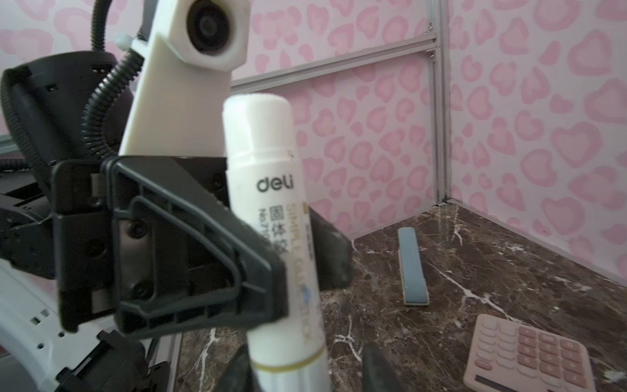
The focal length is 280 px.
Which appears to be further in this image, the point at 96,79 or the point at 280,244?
the point at 96,79

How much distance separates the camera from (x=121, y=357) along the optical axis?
1.127 ft

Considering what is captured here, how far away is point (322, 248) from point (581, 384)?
41.6 cm

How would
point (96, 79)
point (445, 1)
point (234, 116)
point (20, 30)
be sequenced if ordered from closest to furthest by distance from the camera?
1. point (234, 116)
2. point (96, 79)
3. point (20, 30)
4. point (445, 1)

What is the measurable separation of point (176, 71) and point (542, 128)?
0.64 m

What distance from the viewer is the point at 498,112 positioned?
0.60 m

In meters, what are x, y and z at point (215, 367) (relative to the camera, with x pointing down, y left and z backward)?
(0.263, 0.162, -0.460)

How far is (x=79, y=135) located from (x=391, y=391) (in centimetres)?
19.3

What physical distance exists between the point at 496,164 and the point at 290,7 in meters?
0.57

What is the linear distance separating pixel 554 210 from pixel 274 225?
67.0cm

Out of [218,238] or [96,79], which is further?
[96,79]

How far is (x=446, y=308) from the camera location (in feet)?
1.55

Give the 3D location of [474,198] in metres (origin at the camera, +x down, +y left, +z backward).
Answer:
(0.005, -0.419, -0.731)

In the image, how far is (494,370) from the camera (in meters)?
0.35

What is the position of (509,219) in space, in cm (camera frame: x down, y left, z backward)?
(5.0, -45.3, -65.1)

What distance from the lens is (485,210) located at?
0.70 meters

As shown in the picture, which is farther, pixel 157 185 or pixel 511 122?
pixel 511 122

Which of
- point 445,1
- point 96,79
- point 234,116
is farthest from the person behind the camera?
point 445,1

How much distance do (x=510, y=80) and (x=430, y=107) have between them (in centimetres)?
20.0

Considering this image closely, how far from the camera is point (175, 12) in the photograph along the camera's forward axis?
104mm

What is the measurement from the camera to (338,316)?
501 millimetres

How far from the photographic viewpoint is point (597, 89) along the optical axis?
17.05 inches

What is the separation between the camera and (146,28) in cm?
11.6
